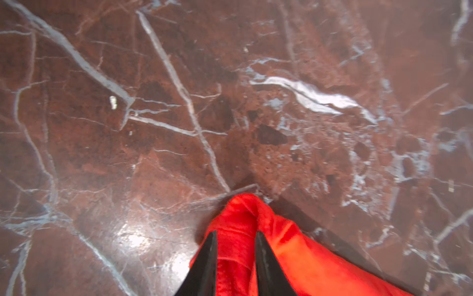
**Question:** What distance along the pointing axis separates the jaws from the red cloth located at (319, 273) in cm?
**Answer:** 1.8

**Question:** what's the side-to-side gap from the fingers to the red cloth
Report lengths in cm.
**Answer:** right 7.2

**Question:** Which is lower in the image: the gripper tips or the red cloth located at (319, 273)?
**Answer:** the red cloth located at (319, 273)

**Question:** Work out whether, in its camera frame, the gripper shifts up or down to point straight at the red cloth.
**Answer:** down

